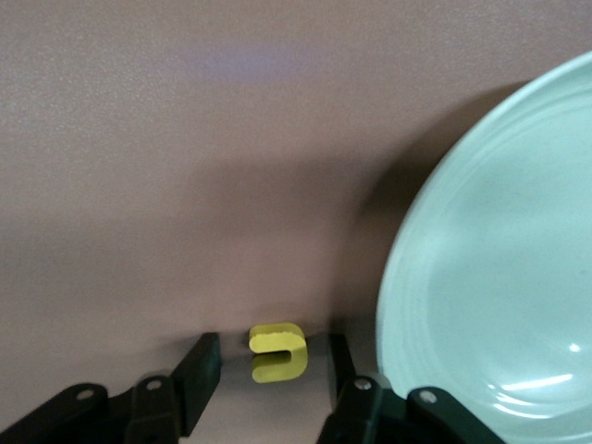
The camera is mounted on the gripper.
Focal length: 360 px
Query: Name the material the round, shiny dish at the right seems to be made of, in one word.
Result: Plastic
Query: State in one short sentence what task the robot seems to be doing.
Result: The gripper seems to be picking up a small yellow object beside a dish.
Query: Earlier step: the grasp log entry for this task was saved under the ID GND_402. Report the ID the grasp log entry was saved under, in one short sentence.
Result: The grasp log entry was saved under the ID GND_402.
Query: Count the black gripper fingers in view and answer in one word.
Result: Two
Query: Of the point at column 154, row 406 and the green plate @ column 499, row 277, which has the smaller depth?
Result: The point at column 154, row 406.
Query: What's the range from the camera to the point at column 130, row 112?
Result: Approximately 0.130 meters.
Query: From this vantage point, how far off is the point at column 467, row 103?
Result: Approximately 0.138 meters.
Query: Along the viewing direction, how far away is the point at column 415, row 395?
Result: Approximately 0.108 meters.
